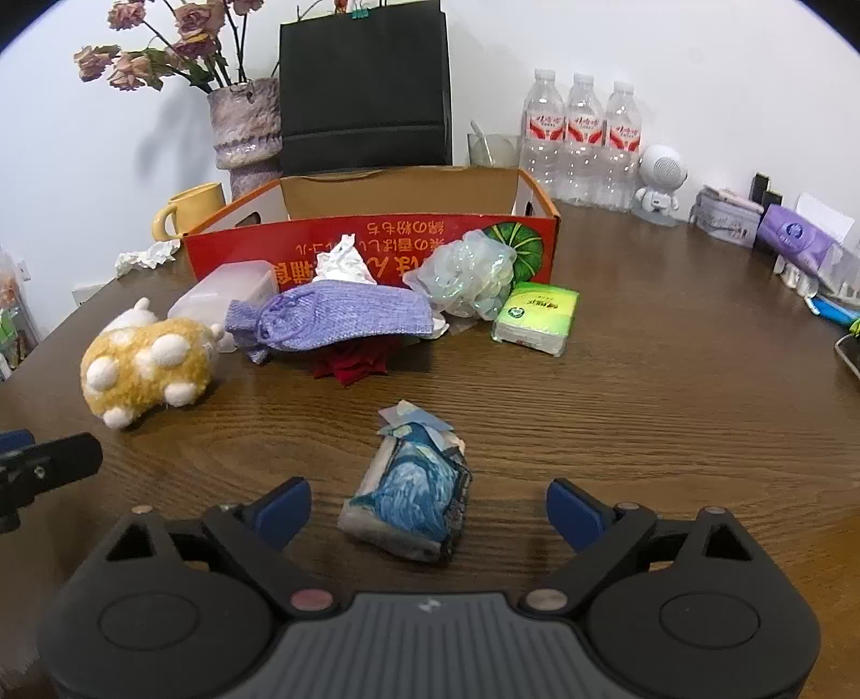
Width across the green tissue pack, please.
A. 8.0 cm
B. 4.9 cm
B
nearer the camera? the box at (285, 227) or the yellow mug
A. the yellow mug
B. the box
B
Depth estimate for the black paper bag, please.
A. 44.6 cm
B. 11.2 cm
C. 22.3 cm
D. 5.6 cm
A
